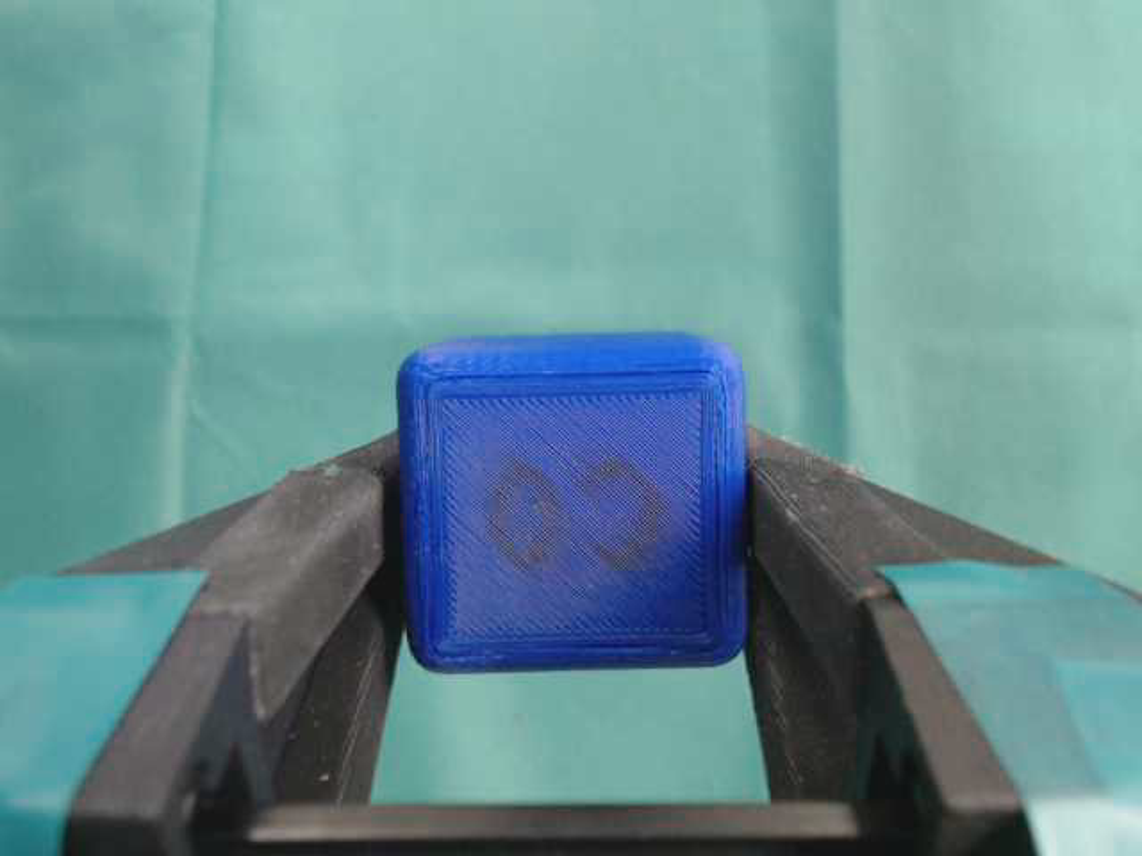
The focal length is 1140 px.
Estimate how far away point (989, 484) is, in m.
0.418
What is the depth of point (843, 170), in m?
0.433
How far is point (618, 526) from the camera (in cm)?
14.2
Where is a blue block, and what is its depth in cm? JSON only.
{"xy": [573, 500], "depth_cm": 14.2}
